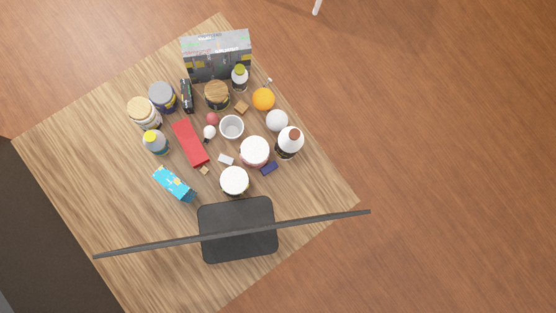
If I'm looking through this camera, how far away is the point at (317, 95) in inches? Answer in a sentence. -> From the lens, the point at (317, 95) is about 81.8 inches away.
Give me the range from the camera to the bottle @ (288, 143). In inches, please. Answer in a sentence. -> The bottle @ (288, 143) lies at roughly 41.2 inches from the camera.
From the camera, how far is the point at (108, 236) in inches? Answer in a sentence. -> The range from the camera to the point at (108, 236) is 44.8 inches.
